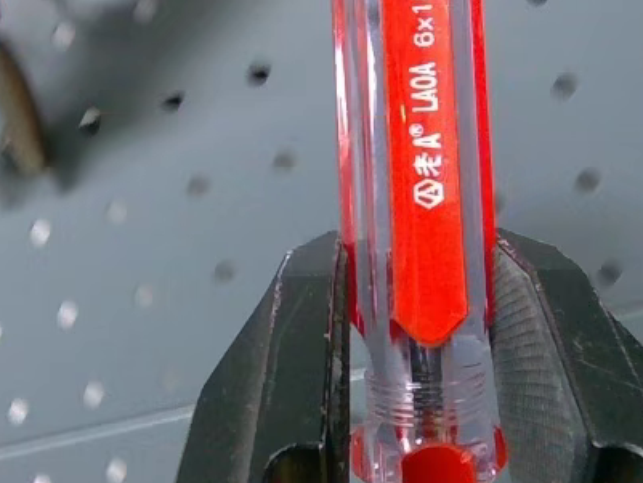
- Is the spot at pixel x=368, y=58 nearer the camera than the spot at pixel x=15, y=79, or is it the reverse?
- the spot at pixel x=368, y=58
- Along the viewing direction, how far away is the spot at pixel x=172, y=4? Answer in cm.
- 17.1 centimeters
- Compared with the spot at pixel x=565, y=5, is the red-handled screwdriver at x=416, y=129 farther from the camera?
- no
- Can you tell how far the spot at pixel x=79, y=209 is from the camera? Answer in cm.
- 18.7 centimeters
- Quick one: depth of the spot at pixel x=579, y=13? Answer in cm.
- 16.5 centimeters
- In this picture, how far from the camera is the spot at pixel x=545, y=90? Answer in cm.
- 17.0 centimeters
